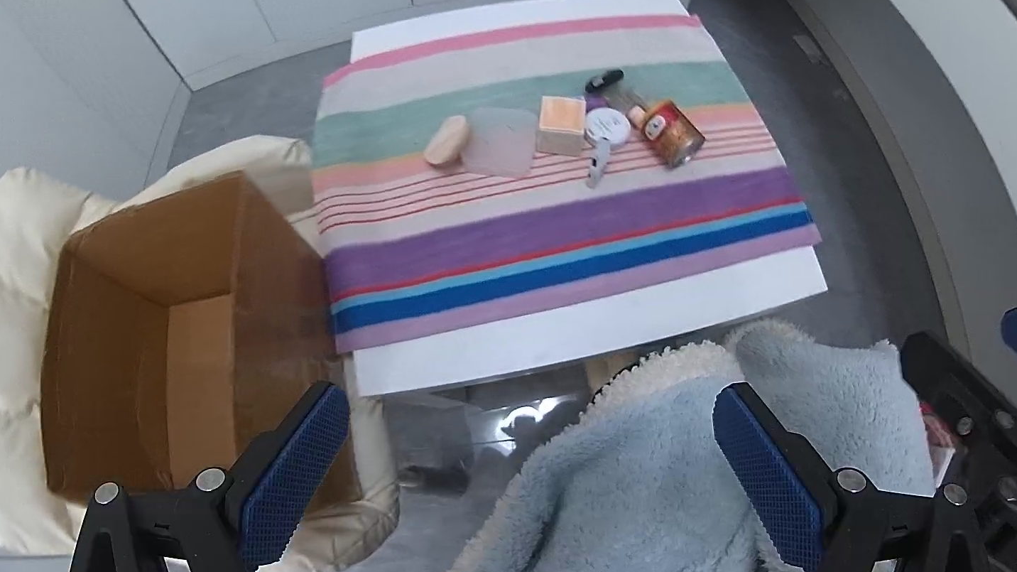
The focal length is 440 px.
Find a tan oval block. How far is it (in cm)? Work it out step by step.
Location: (448, 142)
Edge pixels: (433, 167), (466, 118)
Apparent span = √((466 − 433)² + (167 − 118)²) = 59 px
Actual span ≈ 6.5 cm
Depth = focal length × actual span / apparent span = 440 × 6.5 / 59 = 48.5 cm
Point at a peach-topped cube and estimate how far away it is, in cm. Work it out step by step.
Location: (562, 124)
Edge pixels: (538, 123), (584, 128)
Apparent span = √((584 − 538)² + (128 − 123)²) = 46 px
Actual span ≈ 5.1 cm
Depth = focal length × actual span / apparent span = 440 × 5.1 / 46 = 48.8 cm
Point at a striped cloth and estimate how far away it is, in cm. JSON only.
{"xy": [533, 236], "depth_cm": 47.0}
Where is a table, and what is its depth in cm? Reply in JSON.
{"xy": [604, 322], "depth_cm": 43.8}
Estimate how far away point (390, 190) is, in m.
0.489
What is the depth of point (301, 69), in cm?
117.7
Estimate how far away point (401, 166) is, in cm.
50.0
